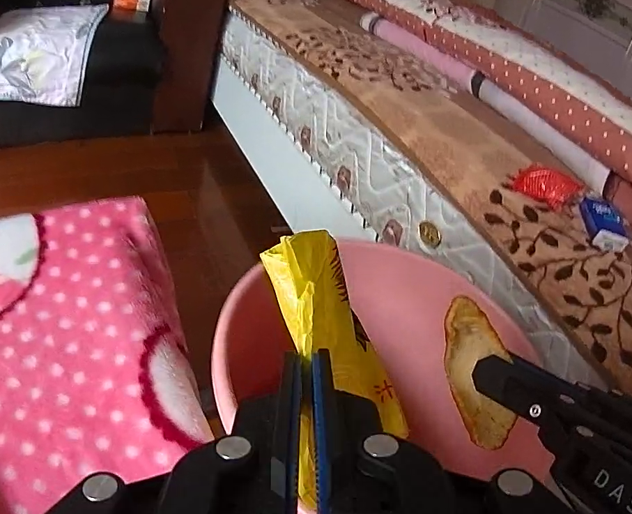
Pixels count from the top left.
Input: Quick one: depth of the point at (x=567, y=307), in centimeters? No need to be exact.
Output: 40 centimeters
Input: Quick one: depth of the point at (x=355, y=3), in centimeters? No need to be exact.
Output: 104 centimeters
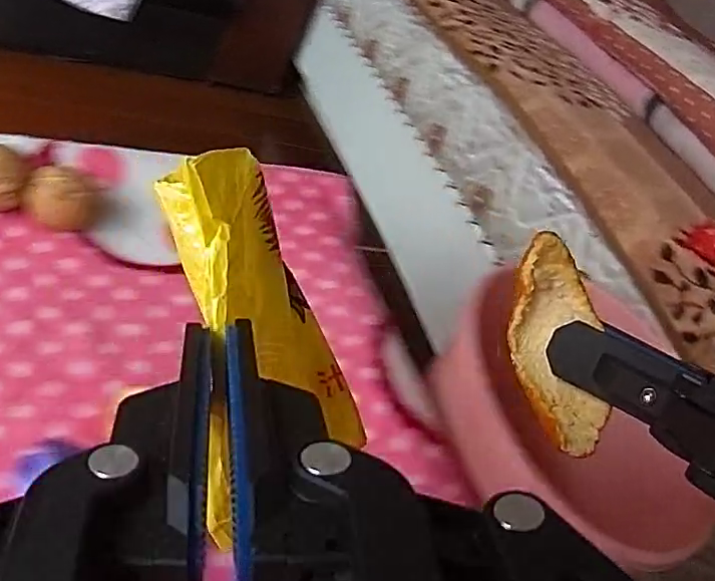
Input: Quick one: depth of the point at (x=209, y=245), in centimeters? No need to be exact.
Output: 12 centimeters
Input: Quick one: depth of the point at (x=550, y=262), in centimeters? No need to be exact.
Output: 18 centimeters
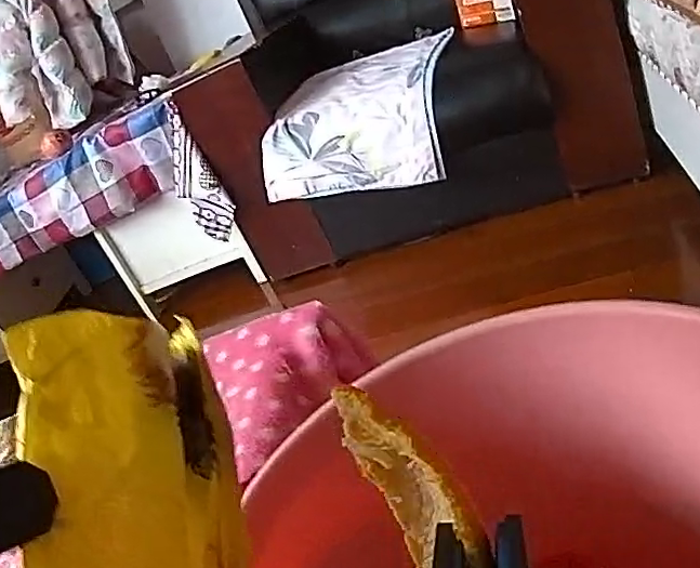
Input: Quick one: depth of the point at (x=23, y=418), in centimeters? No need to be exact.
Output: 15 centimeters
Input: Quick one: depth of the point at (x=664, y=102), in centimeters? No need to be exact.
Output: 107 centimeters
